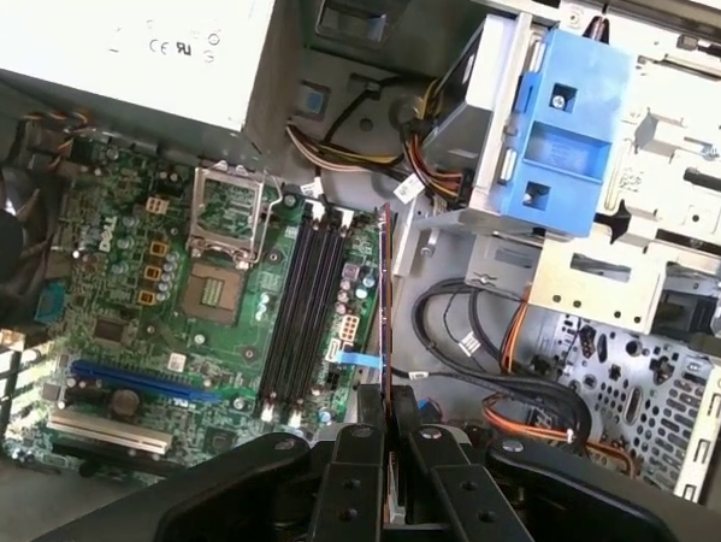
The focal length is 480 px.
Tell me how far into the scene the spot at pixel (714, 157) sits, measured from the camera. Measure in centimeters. 21.9
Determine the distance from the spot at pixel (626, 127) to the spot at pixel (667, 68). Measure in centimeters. 3.2
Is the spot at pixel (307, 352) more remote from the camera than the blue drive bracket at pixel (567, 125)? Yes
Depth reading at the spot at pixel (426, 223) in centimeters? 30.2
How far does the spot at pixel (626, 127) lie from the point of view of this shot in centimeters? 21.7
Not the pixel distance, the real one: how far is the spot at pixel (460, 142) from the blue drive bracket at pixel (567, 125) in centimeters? 7.9
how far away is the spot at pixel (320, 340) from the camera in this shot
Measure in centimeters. 35.6
